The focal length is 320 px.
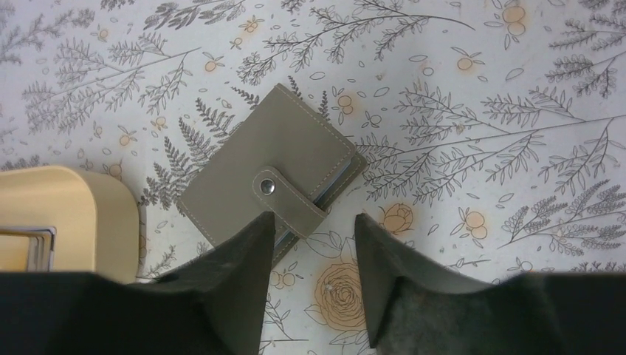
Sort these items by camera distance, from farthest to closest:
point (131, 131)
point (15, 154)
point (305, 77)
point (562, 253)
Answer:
point (15, 154)
point (131, 131)
point (305, 77)
point (562, 253)

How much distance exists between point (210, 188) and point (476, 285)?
17.0cm

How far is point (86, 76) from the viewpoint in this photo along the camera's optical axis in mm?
260

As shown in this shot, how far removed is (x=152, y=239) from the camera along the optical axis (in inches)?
9.01

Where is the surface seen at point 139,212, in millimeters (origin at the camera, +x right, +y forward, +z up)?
(-130, 234, -23)

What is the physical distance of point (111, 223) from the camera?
0.656ft

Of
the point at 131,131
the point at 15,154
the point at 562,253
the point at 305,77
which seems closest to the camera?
the point at 562,253

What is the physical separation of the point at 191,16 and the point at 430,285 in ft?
0.865

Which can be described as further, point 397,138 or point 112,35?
point 112,35

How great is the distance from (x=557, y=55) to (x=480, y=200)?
3.88 inches

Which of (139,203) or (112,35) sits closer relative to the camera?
(139,203)

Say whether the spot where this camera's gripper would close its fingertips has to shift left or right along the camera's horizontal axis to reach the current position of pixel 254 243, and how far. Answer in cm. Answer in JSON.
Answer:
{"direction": "left", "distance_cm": 1.9}

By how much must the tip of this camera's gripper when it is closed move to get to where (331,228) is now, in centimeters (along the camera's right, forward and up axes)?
(1.0, 5.5, -1.2)

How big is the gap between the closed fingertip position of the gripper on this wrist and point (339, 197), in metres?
0.059

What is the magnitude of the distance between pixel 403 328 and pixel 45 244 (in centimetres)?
27.8

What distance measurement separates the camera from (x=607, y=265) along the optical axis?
171 mm

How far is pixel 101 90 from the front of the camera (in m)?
0.255

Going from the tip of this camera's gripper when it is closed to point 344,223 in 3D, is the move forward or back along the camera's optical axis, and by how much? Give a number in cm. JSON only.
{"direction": "forward", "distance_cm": 5.3}

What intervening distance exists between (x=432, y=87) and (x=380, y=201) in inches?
3.13

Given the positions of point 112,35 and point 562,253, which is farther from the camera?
point 112,35

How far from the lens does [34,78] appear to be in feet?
0.891

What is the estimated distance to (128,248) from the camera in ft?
0.699

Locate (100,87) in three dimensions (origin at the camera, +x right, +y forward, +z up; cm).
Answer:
(-17.5, 25.6, 7.6)

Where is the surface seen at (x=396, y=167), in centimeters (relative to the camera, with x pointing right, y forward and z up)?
(5.1, 20.0, 0.9)

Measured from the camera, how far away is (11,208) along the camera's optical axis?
251 millimetres

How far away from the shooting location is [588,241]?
0.571 ft

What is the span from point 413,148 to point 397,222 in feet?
0.154
